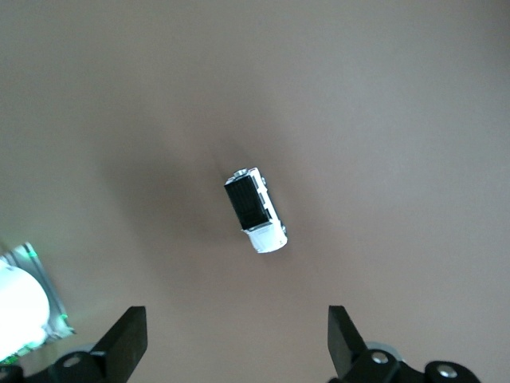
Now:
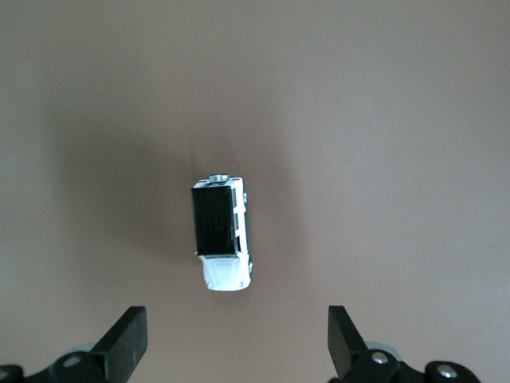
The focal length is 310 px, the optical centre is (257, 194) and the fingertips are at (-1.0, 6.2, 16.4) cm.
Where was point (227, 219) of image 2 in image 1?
[255, 198]
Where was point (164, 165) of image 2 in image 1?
[199, 176]
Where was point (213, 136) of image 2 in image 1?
[227, 144]
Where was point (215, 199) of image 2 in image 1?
[242, 188]
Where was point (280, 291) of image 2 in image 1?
[312, 240]
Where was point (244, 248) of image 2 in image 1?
[274, 215]
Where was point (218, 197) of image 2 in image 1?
[244, 185]
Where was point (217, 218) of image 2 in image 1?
[248, 200]
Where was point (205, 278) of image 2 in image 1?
[254, 246]
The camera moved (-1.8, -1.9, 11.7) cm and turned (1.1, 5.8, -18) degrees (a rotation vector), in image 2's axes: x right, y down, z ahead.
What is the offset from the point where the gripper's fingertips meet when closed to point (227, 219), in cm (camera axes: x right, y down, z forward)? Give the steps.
Match in image 1: (255, 198)
Lens distortion: small
Corrected for the turn = (255, 198) rotated by (-1.1, -5.8, 18) degrees = (222, 198)
Shift in y = 198 - 219 = -21 px
Pixels from centre = 198 - 194 = 4 px
Depth = (focal length × move down - pixels from centre × move ahead) / shift = (310 × (-1.9) - 4 × 11.7) / (-21) = (-589 - 46.8) / (-21) = -635.8 / (-21) = 30.3 cm
Right of the camera = (x - centre x) × depth / focal length = (227 - 257) × 30.3 / 310 = -2.9 cm
Down from the camera = (y - centre y) × depth / focal length = (219 - 194) × 30.3 / 310 = 2.4 cm
Offset = (right, down, depth) - fingertips = (-2.9, 2.4, 30.3) - (-1.0, 6.2, 16.4) = (-1.9, -3.8, 13.9) cm
Between the fingers? no
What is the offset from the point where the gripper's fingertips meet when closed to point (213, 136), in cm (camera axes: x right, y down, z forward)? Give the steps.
Match in image 1: (227, 144)
Lens distortion: small
Corrected for the turn = (227, 144) rotated by (-1.1, -5.8, 18) degrees = (212, 138)
Shift in y = 138 - 136 = 2 px, too small to triangulate
Estimated depth ≈ 34.9 cm
Right of the camera = (x - centre x) × depth / focal length = (213 - 257) × 34.9 / 310 = -5.0 cm
Down from the camera = (y - centre y) × depth / focal length = (136 - 194) × 34.9 / 310 = -6.5 cm
Offset = (right, down, depth) - fingertips = (-5.0, -6.5, 34.9) - (-1.0, 6.2, 16.4) = (-4.0, -12.7, 18.5) cm
Between the fingers? no
